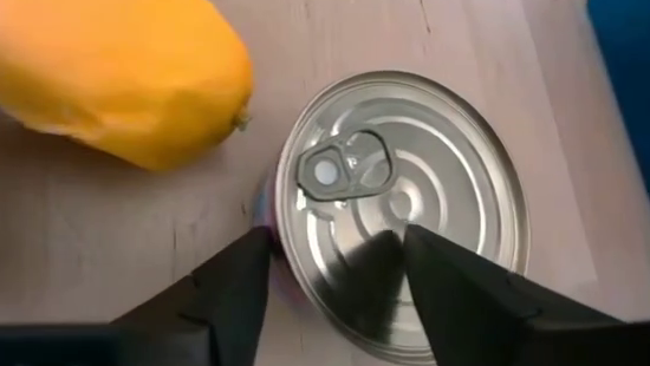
* **depth to the surface at (x=353, y=67) (m):** 0.169
* **depth to the tuna can at (x=402, y=209) (m):** 0.112
* **depth to the surface at (x=494, y=214) (m):** 0.122
* **depth to the surface at (x=401, y=329) (m):** 0.105
* **depth to the surface at (x=441, y=116) (m):** 0.119
